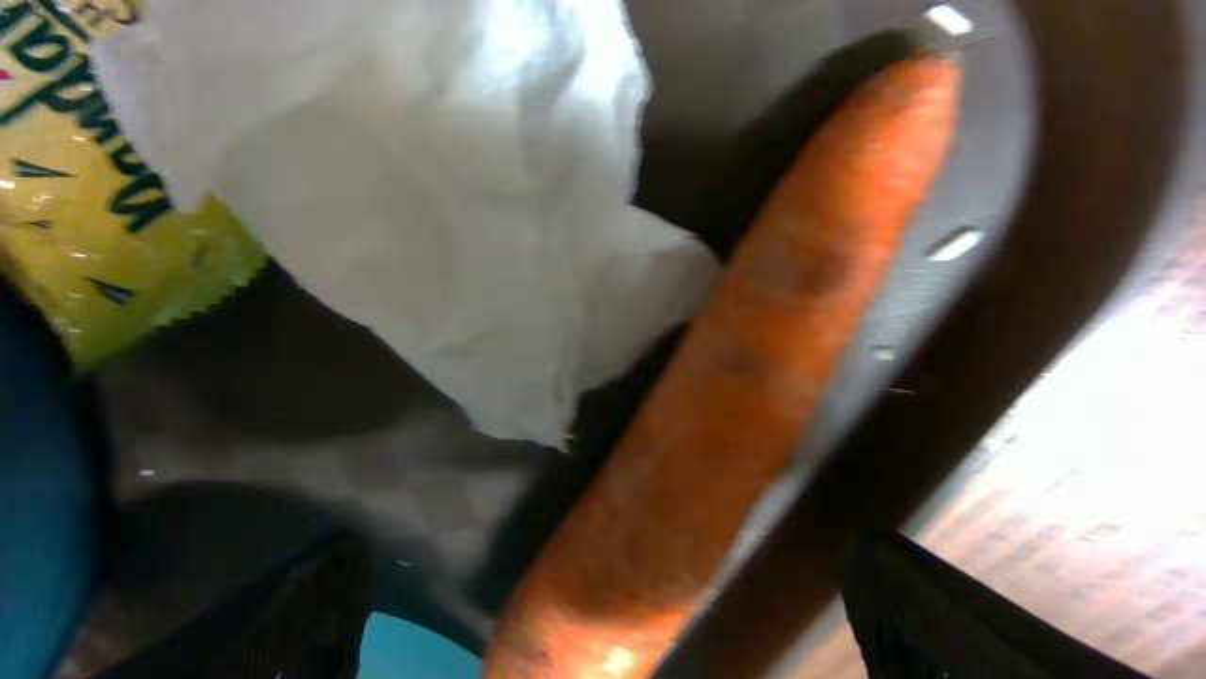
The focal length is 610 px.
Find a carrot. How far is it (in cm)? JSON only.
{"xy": [605, 602], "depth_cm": 10.2}
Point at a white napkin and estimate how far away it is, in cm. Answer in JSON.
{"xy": [404, 131], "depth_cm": 8.6}
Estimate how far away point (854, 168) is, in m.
0.082
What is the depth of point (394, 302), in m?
0.096
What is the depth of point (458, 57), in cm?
8.1
